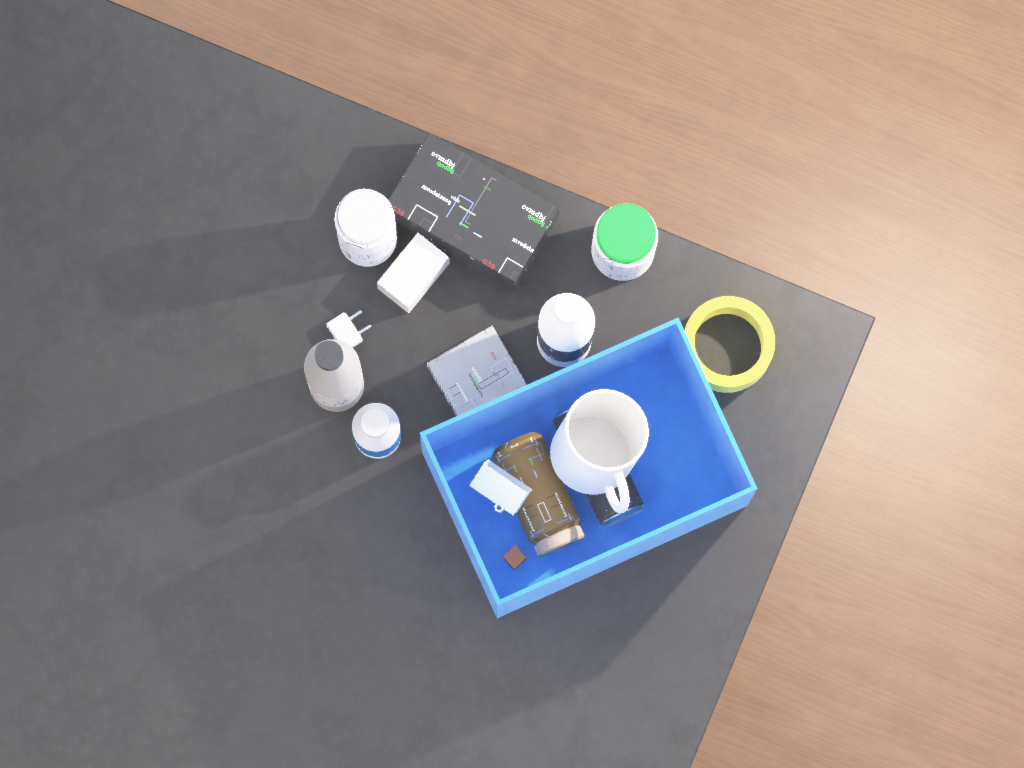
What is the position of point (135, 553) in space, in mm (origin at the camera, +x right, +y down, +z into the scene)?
(-411, 185, 4411)

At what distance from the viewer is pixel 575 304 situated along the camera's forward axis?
4.218 meters

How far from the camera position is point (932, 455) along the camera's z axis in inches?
205.05

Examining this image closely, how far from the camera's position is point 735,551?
441.6 centimetres

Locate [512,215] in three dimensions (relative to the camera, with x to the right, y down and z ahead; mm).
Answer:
(1, -184, 4404)

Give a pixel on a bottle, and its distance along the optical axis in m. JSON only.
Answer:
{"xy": [565, 329], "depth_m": 4.266}

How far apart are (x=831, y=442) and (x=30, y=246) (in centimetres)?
122.8

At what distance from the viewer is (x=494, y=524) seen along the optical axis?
441.5 centimetres

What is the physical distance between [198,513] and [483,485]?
32.2 centimetres

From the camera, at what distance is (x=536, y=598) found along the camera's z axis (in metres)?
4.378

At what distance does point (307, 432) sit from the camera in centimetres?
443.1

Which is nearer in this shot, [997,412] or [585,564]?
[585,564]

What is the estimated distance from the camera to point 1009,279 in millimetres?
5240

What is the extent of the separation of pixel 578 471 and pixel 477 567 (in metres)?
0.150

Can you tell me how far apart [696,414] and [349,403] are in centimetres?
38.1

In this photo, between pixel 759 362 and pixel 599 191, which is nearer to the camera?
pixel 759 362

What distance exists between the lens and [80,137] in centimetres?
447.4
